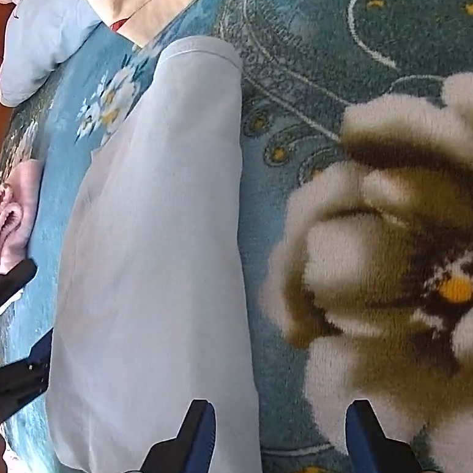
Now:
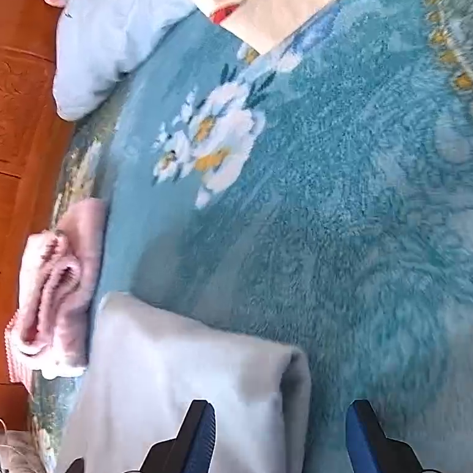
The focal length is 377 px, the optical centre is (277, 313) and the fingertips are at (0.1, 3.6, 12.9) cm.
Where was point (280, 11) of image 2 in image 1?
[151, 21]
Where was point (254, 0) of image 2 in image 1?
[136, 15]
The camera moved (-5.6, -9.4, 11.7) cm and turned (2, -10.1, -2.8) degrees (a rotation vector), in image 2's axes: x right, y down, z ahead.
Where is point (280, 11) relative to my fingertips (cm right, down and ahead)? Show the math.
Same point in image 1: (151, 21)
Lens distortion: too large to triangulate
Depth by eye ~ 15.7 cm
Right of the camera ~ 0.2 cm
Down from the camera ~ -16.5 cm
Offset = (right, down, depth) - fingertips = (0.2, -16.5, 15.7) - (0.1, 3.6, 12.9) = (0.1, -20.1, 2.8) cm
If I closed now, would that point be between the fingertips? no
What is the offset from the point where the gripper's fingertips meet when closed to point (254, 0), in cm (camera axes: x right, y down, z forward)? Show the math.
Same point in image 1: (136, 15)
Lens distortion: too large to triangulate
Depth by eye ~ 15.0 cm
Right of the camera ~ -1.2 cm
Down from the camera ~ -16.8 cm
Offset = (right, down, depth) - fingertips = (-1.2, -16.8, 15.0) - (0.1, 3.6, 12.9) = (-1.3, -20.4, 2.1) cm
If I closed now, would that point be between the fingertips? no
